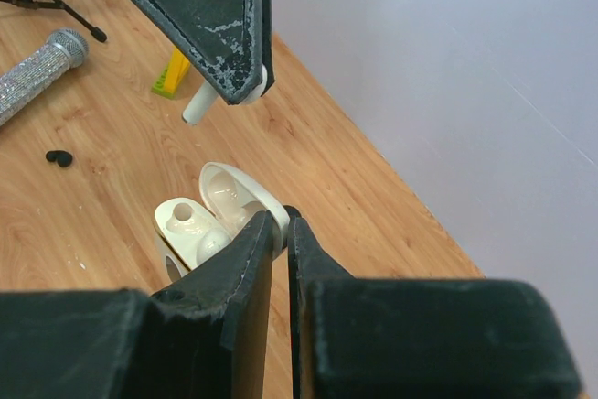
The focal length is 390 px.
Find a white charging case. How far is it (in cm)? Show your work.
Location: (196, 230)
Opposite edges: (155, 230), (277, 201)
Size in the image = √((277 - 155)² + (230 - 201)²) = 125 px
Real size ≈ 5.0 cm
Distance = focal length · real size / size in the image = 390 · 5.0 / 125 = 15.6 cm
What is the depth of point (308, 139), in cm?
64.8
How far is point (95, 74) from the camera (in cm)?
55.5
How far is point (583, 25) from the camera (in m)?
0.44
